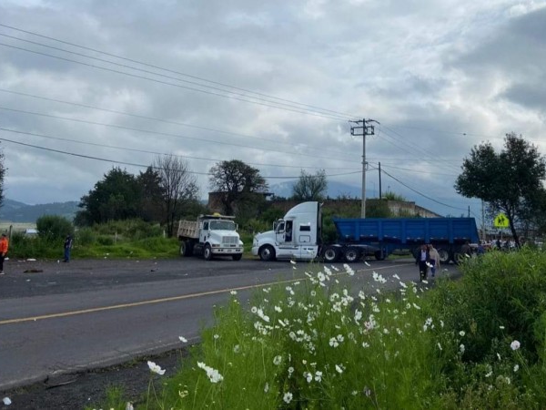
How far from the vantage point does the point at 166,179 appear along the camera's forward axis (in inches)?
2157

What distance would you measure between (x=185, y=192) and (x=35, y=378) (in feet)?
159

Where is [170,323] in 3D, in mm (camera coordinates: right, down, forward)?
(-1856, 2156, 11207)

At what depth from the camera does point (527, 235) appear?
770 inches

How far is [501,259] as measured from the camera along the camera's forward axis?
587 cm

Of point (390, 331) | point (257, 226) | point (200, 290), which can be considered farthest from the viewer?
point (257, 226)

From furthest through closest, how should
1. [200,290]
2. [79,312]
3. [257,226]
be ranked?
[257,226] > [200,290] > [79,312]

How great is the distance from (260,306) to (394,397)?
190 centimetres

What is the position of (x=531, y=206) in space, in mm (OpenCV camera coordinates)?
(9013, 48, 21091)

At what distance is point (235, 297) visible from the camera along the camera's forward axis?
5.47m

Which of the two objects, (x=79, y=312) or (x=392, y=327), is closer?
(x=392, y=327)

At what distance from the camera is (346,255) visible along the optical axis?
3572 cm

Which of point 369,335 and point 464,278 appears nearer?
point 369,335

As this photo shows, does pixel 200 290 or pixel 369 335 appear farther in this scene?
pixel 200 290

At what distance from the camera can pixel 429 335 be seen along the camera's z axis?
496 centimetres

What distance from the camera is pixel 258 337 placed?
4619 millimetres

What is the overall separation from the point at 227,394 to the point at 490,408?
1968 mm

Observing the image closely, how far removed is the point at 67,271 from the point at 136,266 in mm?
4553

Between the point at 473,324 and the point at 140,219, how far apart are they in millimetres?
48508

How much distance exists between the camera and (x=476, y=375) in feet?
15.9

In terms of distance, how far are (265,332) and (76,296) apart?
12238 mm

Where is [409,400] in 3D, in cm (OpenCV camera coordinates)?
(86, 123, 385)

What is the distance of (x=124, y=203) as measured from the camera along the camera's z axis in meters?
58.9
